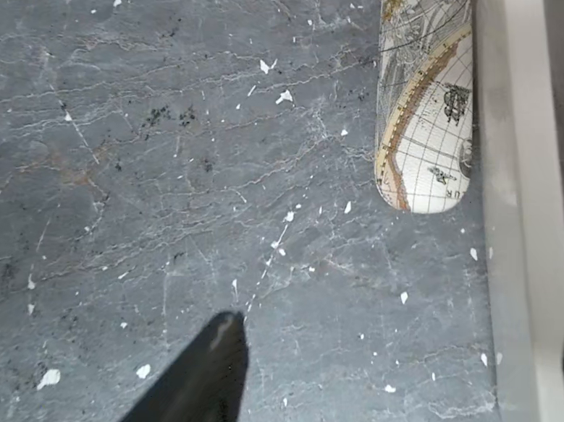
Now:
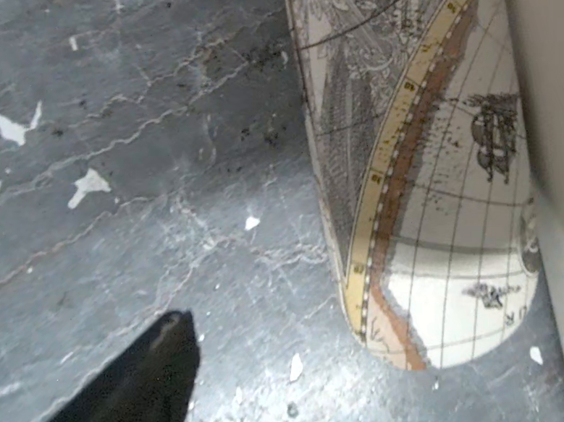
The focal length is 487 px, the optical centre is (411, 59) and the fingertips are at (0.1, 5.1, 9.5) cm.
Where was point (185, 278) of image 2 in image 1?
[311, 147]
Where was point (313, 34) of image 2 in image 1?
[386, 46]
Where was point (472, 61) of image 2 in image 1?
[449, 68]
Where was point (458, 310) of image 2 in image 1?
[424, 177]
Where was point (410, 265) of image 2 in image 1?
[406, 149]
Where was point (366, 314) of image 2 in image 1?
[383, 170]
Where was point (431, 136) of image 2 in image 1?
[425, 95]
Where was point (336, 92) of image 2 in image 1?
[390, 70]
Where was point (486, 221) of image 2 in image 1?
[443, 139]
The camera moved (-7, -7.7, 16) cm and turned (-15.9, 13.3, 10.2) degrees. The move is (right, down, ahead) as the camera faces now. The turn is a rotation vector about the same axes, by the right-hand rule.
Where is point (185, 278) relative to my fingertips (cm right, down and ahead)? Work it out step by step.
Same point in image 1: (311, 147)
Lens distortion: small
Without the rotation = (311, 147) rotated by (15.9, -13.3, -10.2) degrees = (194, 40)
Disparity in y = 40 - 278 = -238 px
Pixels from centre = 40 - 59 = -19 px
Depth = (focal length * move down - pixels from centre * move ahead) / disparity = (487 * (-7.7) - (-19) * 16) / (-238) = (-3749.9 - (-304)) / (-238) = -3445.9 / (-238) = 14.5 cm
Right of the camera ≈ -6.7 cm
Down from the camera ≈ 6.1 cm
Offset = (right, down, depth) - fingertips = (-6.7, 6.1, 14.5) - (0.1, 5.1, 9.5) = (-6.8, 1.0, 5.0) cm
Between the fingers? no
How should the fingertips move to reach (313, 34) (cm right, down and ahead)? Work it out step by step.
Same point in image 1: (386, 46)
Lens distortion: small
Without the rotation = (386, 46) rotated by (15.9, -13.3, -10.2) degrees = (250, -81)
Disparity in y = -81 - 34 = -115 px
Pixels from centre = -81 - 59 = -140 px
Depth = (focal length * move down - pixels from centre * move ahead) / disparity = (487 * (-7.7) - (-140) * 16) / (-115) = (-3749.9 - (-2240)) / (-115) = -1509.9 / (-115) = 13.1 cm
Right of the camera = (x - centre x) * depth / focal length = (313 - 411) * 13.1 / 487 = -2.6 cm
Down from the camera = (y - centre y) * depth / focal length = (34 - 59) * 13.1 / 487 = -0.7 cm
Offset = (right, down, depth) - fingertips = (-2.6, -0.7, 13.1) - (0.1, 5.1, 9.5) = (-2.7, -5.8, 3.6) cm
Between the fingers? no
